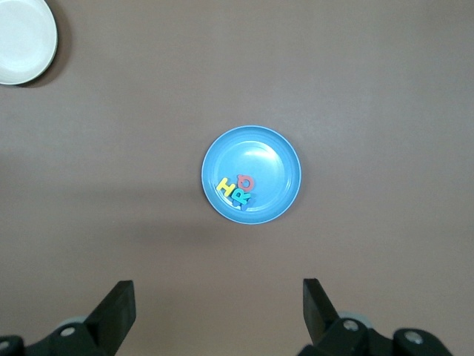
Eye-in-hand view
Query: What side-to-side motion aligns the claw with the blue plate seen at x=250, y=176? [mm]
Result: About 39 mm right.
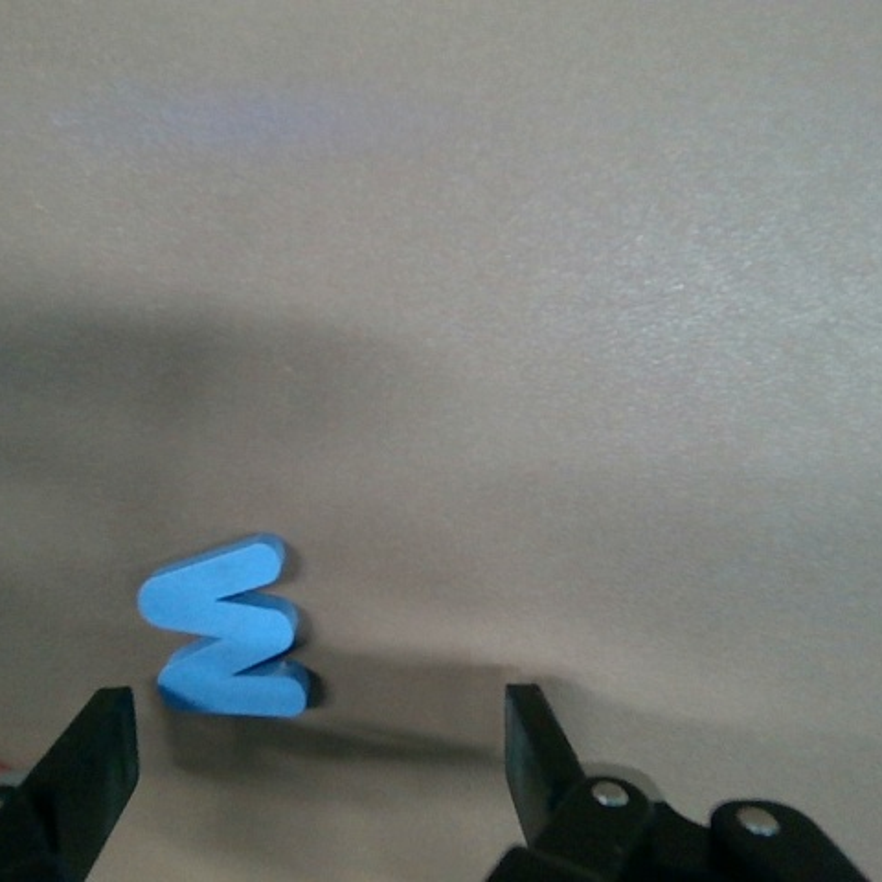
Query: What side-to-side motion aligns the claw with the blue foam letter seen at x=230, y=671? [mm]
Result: About 18 mm left.
